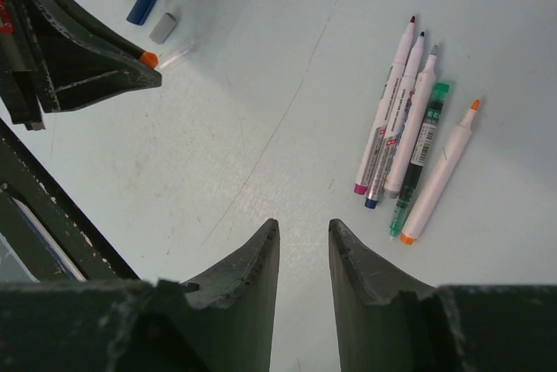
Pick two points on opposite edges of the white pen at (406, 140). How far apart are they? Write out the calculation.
Real size: about 11.1 cm
Edges: (388, 197), (437, 46)
Size in the image = sqrt((437 - 388)^2 + (197 - 46)^2) = 159 px
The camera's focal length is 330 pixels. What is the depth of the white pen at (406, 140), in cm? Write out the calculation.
Distance from the camera = focal length * real size / size in the image = 330 * 11.1 / 159 = 23.0 cm
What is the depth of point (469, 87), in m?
0.230
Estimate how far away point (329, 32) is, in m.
0.263
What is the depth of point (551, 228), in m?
0.220
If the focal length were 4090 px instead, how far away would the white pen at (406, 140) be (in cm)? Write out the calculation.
Distance from the camera = focal length * real size / size in the image = 4090 * 11.1 / 159 = 285.5 cm
